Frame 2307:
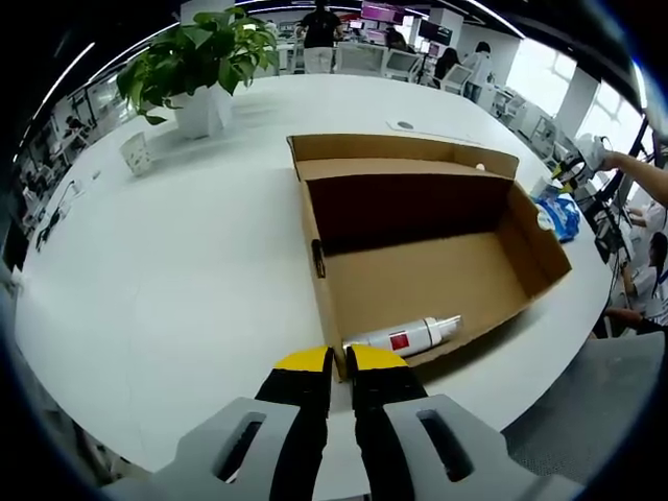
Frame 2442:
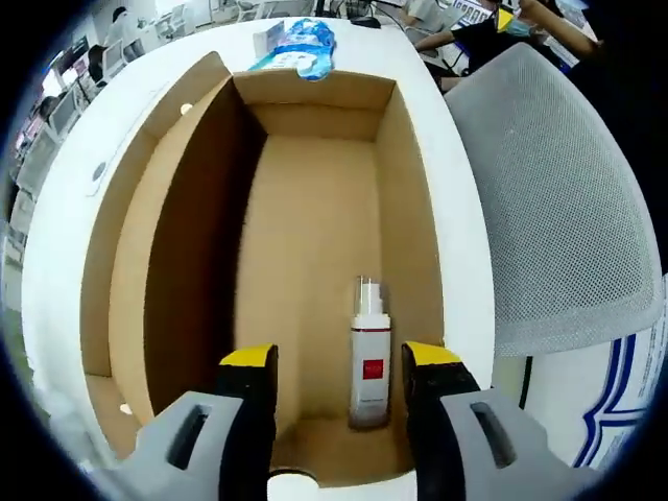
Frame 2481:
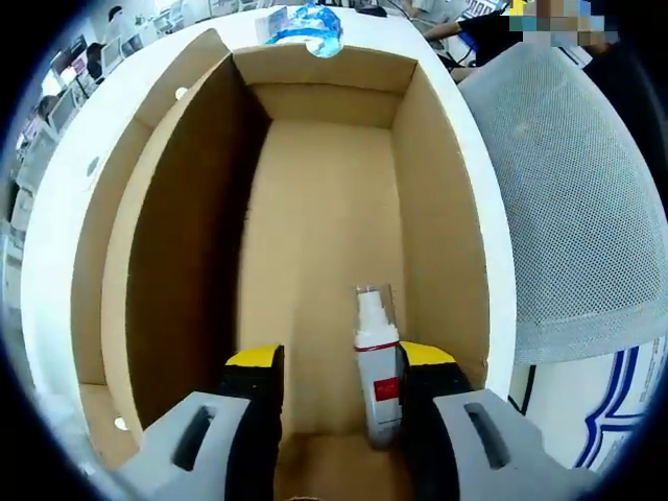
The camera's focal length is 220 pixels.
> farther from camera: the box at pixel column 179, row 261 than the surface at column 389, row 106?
no
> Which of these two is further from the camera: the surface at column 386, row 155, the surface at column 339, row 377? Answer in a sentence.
The surface at column 386, row 155 is deeper.
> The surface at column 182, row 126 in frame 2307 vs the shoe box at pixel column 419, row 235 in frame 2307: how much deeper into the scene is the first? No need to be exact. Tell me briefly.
Something like 8 cm.
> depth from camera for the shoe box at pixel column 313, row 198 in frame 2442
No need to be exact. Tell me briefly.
Approximately 20 cm.
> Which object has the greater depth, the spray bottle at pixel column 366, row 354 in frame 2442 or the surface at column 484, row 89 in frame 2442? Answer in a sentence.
The surface at column 484, row 89 in frame 2442, it's more distant.
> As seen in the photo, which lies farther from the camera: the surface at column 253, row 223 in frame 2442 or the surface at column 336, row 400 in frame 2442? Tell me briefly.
The surface at column 253, row 223 in frame 2442, by depth.
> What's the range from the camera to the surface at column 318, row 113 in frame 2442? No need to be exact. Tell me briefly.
Somewhere near 19 cm.
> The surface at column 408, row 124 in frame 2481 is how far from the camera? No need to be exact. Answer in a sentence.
The camera is 16 cm from the surface at column 408, row 124 in frame 2481.
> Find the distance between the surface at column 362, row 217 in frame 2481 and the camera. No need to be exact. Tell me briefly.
17 cm.
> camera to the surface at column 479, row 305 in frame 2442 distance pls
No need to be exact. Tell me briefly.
Roughly 20 cm.
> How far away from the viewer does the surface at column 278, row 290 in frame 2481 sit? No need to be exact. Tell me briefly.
15 cm from the camera.
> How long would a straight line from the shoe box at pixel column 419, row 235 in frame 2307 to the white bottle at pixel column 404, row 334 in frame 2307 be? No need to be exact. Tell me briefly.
Around 14 cm, point to point.
